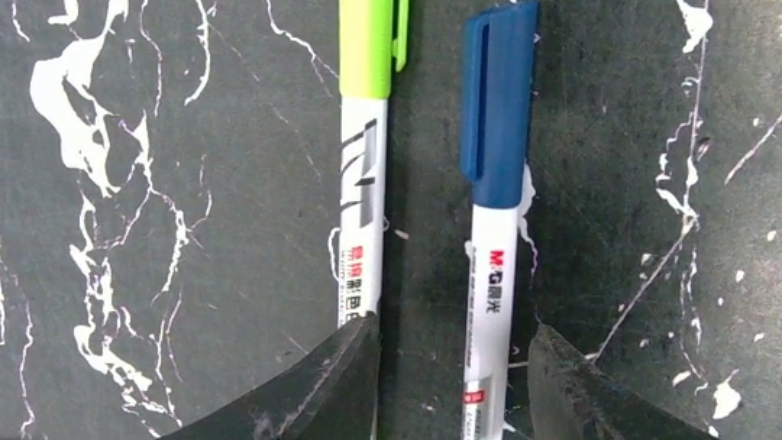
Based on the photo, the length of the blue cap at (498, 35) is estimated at 3.9 centimeters.
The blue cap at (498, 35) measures 1.4 centimeters across.
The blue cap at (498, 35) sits 12.0 centimeters from the camera.
